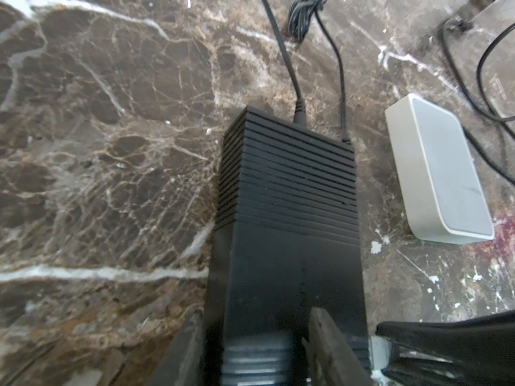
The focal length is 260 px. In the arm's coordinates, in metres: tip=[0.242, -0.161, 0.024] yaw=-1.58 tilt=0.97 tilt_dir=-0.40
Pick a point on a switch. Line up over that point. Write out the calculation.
Switch: pixel (287, 187)
Going straight down, the gripper lands at: (254, 328)
Offset right in the picture ~ 0.010 m
Offset up in the picture ~ 0.049 m
Picture right, in the arm's axes = (cos(yaw), sin(yaw)) = (cos(-1.58), sin(-1.58)) = (-0.009, -1.000)
Picture up, in the arm's axes = (-sin(yaw), cos(yaw)) = (1.000, -0.009)
Move = offset right * picture right + offset up * picture up = 0.010 * (-0.009, -1.000) + 0.049 * (1.000, -0.009) = (0.049, -0.010) m
Goal = tip + move = (0.242, -0.161) + (0.049, -0.010) = (0.291, -0.171) m
Length of the move = sqrt(0.049**2 + (-0.010)**2) = 0.050 m
Already lined up (within 0.02 m)? 0.050 >= 0.02, so no
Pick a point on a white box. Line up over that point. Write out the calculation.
White box: pixel (440, 171)
Going straight down, the gripper lands at: (254, 328)
Offset right in the picture ~ 0.148 m
Offset up in the picture ~ 0.086 m
Picture right, in the arm's axes = (cos(yaw), sin(yaw)) = (cos(-1.58), sin(-1.58)) = (-0.009, -1.000)
Picture up, in the arm's axes = (-sin(yaw), cos(yaw)) = (1.000, -0.009)
Move = offset right * picture right + offset up * picture up = 0.148 * (-0.009, -1.000) + 0.086 * (1.000, -0.009) = (0.085, -0.149) m
Goal = tip + move = (0.242, -0.161) + (0.085, -0.149) = (0.327, -0.310) m
Length of the move = sqrt(0.085**2 + (-0.149)**2) = 0.172 m
Already lined up (within 0.02 m)? 0.172 >= 0.02, so no
